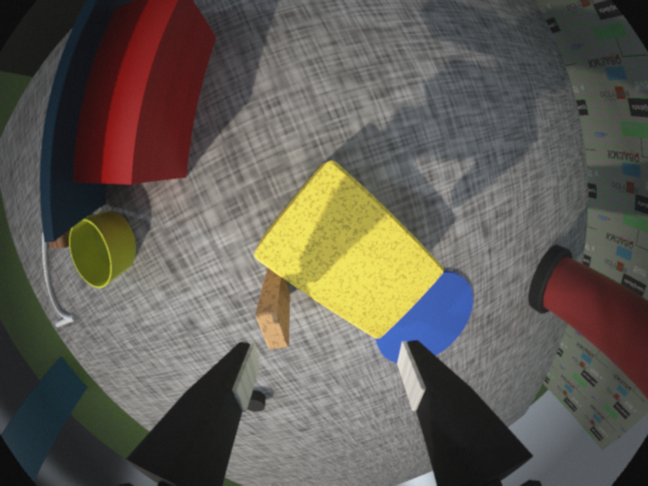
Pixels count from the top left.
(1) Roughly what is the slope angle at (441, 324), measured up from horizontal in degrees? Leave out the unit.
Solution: 0
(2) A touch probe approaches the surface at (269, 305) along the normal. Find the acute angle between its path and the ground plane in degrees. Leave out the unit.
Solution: 0
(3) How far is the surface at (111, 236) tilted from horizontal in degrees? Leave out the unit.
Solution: 90
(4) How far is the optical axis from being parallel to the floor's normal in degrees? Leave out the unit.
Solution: 18
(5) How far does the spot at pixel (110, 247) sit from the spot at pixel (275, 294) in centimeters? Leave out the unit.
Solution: 11.8
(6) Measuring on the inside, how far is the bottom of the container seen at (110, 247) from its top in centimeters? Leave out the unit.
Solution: 3.0
